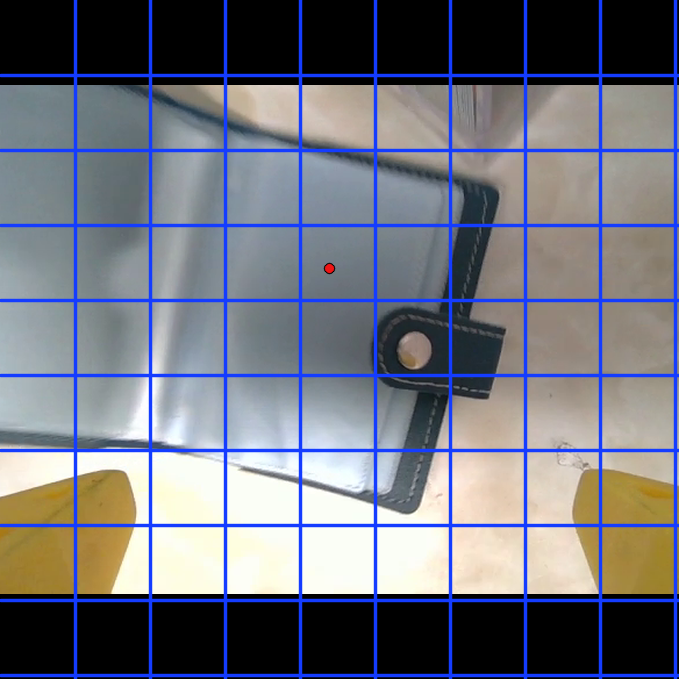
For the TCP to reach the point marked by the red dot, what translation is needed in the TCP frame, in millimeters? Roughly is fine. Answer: left by 7 millimeters, then up by 28 millimeters, then forward by 58 millimeters
